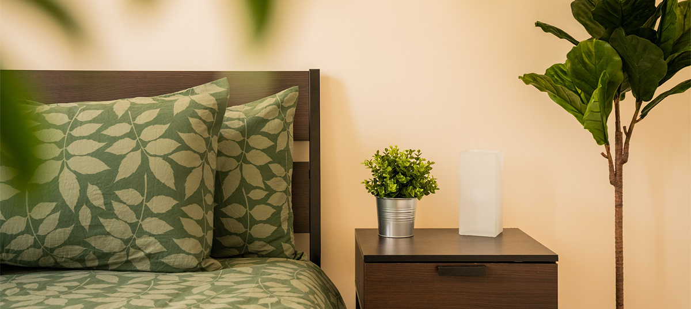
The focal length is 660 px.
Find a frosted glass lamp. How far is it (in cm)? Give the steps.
Pixel: (481, 193)
Edge pixels: (479, 235), (481, 150)
Apparent size = √((481 - 479)² + (235 - 150)²) = 85 px
Actual size ≈ 21.5 cm
Depth = focal length · actual size / apparent size = 660 · 21.5 / 85 = 166.9 cm
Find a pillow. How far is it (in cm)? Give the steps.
Pixel: (255, 179)
Edge pixels: (247, 256), (264, 98)
Apparent size = √((264 - 247)² + (256 - 98)²) = 159 px
Actual size ≈ 40.0 cm
Depth = focal length · actual size / apparent size = 660 · 40.0 / 159 = 166.0 cm
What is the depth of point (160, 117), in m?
1.464
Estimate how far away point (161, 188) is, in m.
1.423
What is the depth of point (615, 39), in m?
1.534
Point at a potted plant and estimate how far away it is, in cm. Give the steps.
Pixel: (398, 188)
Edge pixels: (394, 237), (401, 150)
Apparent size = √((401 - 394)² + (237 - 150)²) = 87 px
Actual size ≈ 21.9 cm
Depth = focal length · actual size / apparent size = 660 · 21.9 / 87 = 166.1 cm
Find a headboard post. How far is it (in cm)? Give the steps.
Pixel: (315, 171)
Edge pixels: (314, 69), (316, 264)
Apparent size = √((316 - 314)² + (264 - 69)²) = 195 px
Actual size ≈ 54.9 cm
Depth = focal length · actual size / apparent size = 660 · 54.9 / 195 = 185.8 cm
